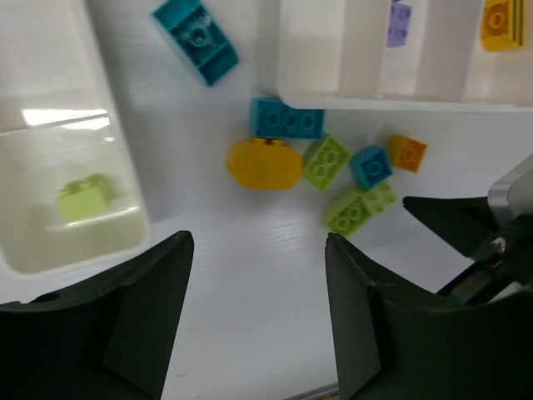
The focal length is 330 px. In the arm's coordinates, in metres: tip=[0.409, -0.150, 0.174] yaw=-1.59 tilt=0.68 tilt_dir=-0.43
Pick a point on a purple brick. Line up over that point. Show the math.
Purple brick: at (399, 22)
Going straight down, the gripper lands at: (207, 176)
Offset right in the picture ≈ 0.167 m
Offset up in the picture ≈ 0.133 m
Picture right, in the arm's axes = (cos(yaw), sin(yaw)) = (cos(-1.59), sin(-1.59)) = (-0.019, -1.000)
Picture up, in the arm's axes = (-sin(yaw), cos(yaw)) = (1.000, -0.019)
Move = offset right × picture right + offset up × picture up = 0.167 × (-0.019, -1.000) + 0.133 × (1.000, -0.019) = (0.130, -0.170) m
New position = tip + move = (0.409, -0.150) + (0.130, -0.170) = (0.539, -0.320) m
Length of the move = √(0.130² + (-0.170)²) = 0.214 m
Lined up to begin with (within 0.02 m)? 0.214 ≥ 0.02, so no
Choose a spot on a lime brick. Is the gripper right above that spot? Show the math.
Lime brick: at (84, 198)
Going straight down, the gripper lands at: (207, 176)
Offset right in the picture ≈ -0.095 m
Offset up in the picture ≈ -0.006 m
Picture right, in the arm's axes = (cos(yaw), sin(yaw)) = (cos(-1.59), sin(-1.59)) = (-0.019, -1.000)
Picture up, in the arm's axes = (-sin(yaw), cos(yaw)) = (1.000, -0.019)
Move = offset right × picture right + offset up × picture up = -0.095 × (-0.019, -1.000) + (-0.006) × (1.000, -0.019) = (-0.004, 0.095) m
New position = tip + move = (0.409, -0.150) + (-0.004, 0.095) = (0.405, -0.055) m
Length of the move = √((-0.004)² + 0.095²) = 0.095 m
Lined up (within 0.02 m)? 0.095 ≥ 0.02, so no
